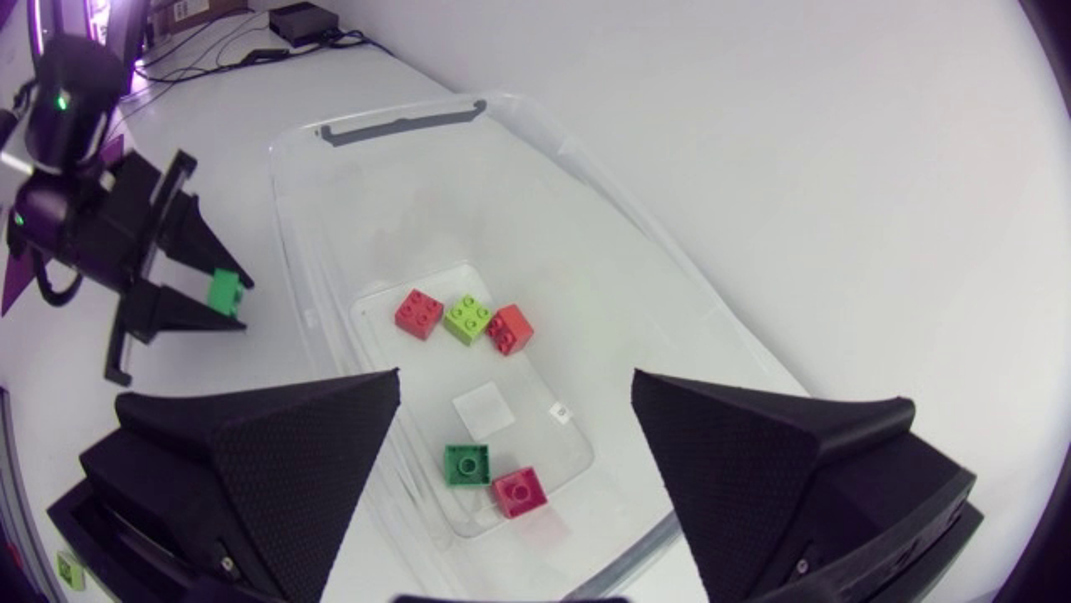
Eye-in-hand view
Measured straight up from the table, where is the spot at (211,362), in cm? Approx. 0.0cm
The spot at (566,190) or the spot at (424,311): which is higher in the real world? The spot at (566,190)
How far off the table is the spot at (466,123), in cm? Approx. 15.7cm
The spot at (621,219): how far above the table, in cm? Approx. 16.8cm
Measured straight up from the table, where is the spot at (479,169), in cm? Approx. 11.6cm
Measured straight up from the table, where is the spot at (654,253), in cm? Approx. 17.2cm
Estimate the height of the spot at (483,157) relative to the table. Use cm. Approx. 12.8cm
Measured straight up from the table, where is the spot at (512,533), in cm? Approx. 0.0cm
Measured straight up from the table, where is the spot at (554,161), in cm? Approx. 16.0cm
